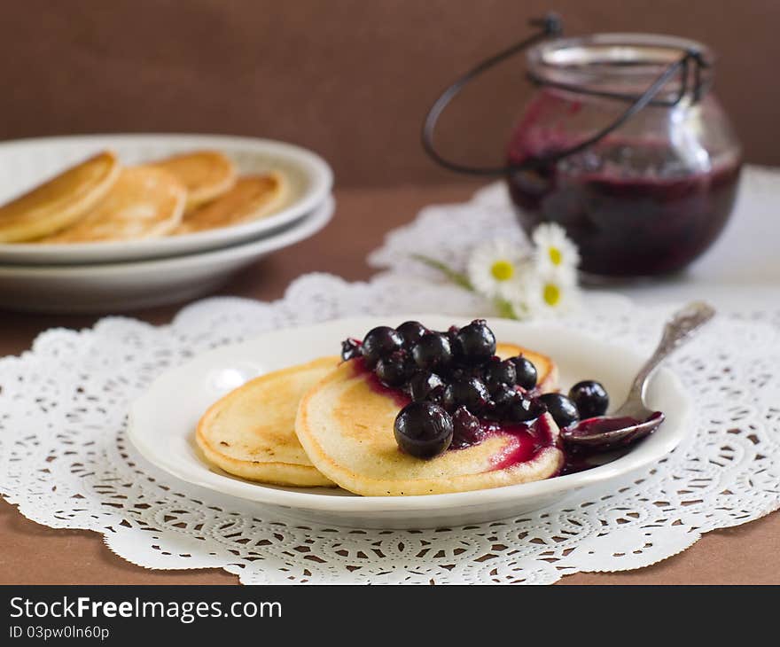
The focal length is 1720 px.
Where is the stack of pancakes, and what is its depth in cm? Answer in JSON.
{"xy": [350, 434], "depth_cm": 51.8}
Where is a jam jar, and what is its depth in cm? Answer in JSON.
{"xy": [617, 148], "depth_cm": 69.7}
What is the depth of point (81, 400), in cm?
60.6
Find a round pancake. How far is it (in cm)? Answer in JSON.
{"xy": [375, 451], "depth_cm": 51.2}
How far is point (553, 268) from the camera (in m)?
0.688
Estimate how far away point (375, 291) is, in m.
0.724
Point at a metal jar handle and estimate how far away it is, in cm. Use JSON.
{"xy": [555, 157], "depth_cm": 69.1}
